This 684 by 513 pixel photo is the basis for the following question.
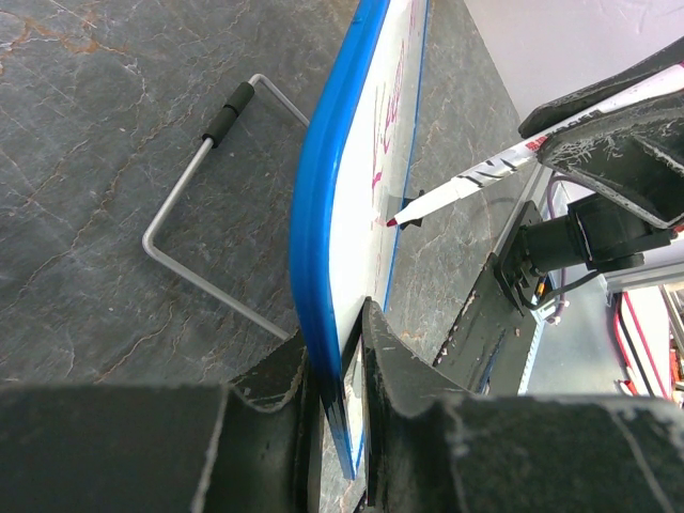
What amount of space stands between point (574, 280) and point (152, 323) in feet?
2.083

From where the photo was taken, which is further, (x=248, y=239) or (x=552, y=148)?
(x=248, y=239)

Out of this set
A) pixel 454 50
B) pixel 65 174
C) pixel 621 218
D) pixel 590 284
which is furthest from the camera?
pixel 590 284

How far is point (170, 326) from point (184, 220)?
57mm

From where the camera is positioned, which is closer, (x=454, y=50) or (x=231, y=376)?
(x=231, y=376)

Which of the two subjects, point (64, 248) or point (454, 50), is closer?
point (64, 248)

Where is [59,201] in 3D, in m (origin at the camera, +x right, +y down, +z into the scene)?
(-0.127, -0.025, 0.182)

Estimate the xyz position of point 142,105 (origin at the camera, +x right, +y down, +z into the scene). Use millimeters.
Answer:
(-110, -81, 222)

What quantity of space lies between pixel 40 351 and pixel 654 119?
0.253 m

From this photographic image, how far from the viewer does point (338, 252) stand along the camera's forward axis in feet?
0.266

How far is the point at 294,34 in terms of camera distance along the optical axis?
0.331m

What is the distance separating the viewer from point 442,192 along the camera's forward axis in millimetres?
184

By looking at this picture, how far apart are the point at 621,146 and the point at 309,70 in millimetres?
242

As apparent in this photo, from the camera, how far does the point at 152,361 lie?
192mm

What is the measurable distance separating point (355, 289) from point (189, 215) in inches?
5.73

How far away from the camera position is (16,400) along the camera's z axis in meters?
0.034

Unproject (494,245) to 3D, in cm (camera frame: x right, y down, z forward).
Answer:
(17.2, -1.4, 49.4)

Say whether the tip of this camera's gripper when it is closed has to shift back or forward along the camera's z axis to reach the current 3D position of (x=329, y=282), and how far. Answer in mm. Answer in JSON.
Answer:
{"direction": "back", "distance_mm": 83}

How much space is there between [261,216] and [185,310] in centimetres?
7.7

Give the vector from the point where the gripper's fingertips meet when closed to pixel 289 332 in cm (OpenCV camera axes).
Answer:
(-3.3, 2.6, 10.2)

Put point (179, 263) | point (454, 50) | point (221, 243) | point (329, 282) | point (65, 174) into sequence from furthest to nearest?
point (454, 50), point (221, 243), point (179, 263), point (65, 174), point (329, 282)

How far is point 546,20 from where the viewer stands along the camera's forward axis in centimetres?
63.7

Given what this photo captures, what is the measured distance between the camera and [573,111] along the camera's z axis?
0.560 ft

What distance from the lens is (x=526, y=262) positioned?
1.691 feet

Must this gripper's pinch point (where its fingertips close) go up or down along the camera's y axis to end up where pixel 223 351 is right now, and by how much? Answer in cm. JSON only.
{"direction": "down", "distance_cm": 2.9}

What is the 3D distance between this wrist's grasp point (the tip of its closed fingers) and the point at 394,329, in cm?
18.3

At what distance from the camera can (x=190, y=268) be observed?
21.8cm
